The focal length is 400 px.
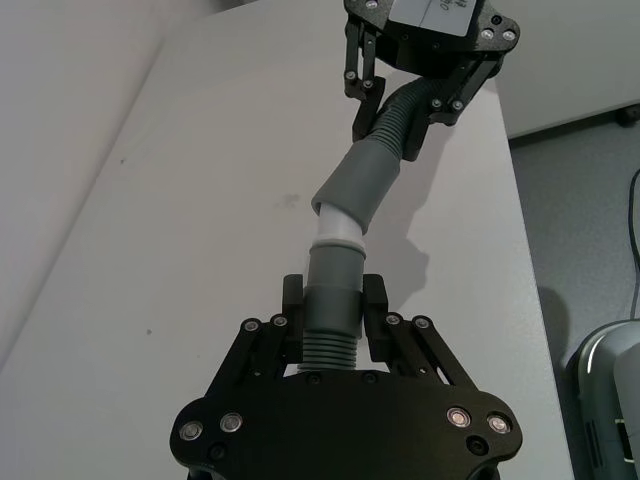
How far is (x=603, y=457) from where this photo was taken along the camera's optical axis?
0.809m

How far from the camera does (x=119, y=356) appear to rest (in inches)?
13.98

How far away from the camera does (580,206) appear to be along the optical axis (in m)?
1.183

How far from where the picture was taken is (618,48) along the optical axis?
1023 millimetres

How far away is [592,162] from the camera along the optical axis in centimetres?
125.5

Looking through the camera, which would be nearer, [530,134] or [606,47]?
[606,47]

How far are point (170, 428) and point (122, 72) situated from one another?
1.883 feet

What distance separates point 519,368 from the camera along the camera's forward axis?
248mm

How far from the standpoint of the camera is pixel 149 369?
1.107ft

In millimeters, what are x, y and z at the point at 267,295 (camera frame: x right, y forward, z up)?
(-45, 341, -47)

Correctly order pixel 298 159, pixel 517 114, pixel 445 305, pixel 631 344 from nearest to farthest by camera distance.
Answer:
pixel 445 305 → pixel 298 159 → pixel 631 344 → pixel 517 114

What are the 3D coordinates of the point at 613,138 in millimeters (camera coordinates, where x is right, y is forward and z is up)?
(967, 1279, 339)

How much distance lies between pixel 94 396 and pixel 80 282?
14.4cm

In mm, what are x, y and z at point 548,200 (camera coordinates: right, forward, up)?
(722, 1230, 129)

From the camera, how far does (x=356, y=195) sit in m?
0.187

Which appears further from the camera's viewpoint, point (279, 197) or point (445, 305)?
point (279, 197)

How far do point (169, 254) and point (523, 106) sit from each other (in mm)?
1172

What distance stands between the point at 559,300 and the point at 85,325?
1114mm

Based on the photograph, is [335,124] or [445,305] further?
[335,124]

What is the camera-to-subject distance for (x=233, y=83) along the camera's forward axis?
0.560m

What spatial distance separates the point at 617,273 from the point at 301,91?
1033 millimetres

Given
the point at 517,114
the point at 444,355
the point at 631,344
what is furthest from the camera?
the point at 517,114

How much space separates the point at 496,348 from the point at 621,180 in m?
1.258
